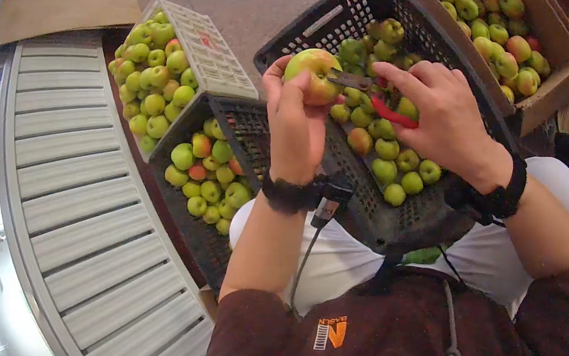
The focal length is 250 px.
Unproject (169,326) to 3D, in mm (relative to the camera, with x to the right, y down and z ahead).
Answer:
(-401, 501, 689)

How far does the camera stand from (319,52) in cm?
24.2

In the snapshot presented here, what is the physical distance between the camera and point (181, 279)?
882 millimetres

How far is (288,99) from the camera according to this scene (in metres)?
0.228

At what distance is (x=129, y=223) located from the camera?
0.814m

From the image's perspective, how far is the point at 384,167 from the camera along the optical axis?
0.643 meters

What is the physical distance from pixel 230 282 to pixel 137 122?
2.077ft

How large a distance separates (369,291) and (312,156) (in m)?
0.220

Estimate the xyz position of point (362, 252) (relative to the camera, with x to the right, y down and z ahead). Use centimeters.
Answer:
(14.0, 13.2, 42.1)

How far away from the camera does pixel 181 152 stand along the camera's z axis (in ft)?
2.375

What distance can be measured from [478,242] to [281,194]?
35.1 centimetres

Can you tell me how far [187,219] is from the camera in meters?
0.779

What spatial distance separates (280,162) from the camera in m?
0.257

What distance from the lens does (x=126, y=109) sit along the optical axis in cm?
74.2

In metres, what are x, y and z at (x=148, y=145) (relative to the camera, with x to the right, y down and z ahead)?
(-0.456, -0.113, 0.755)
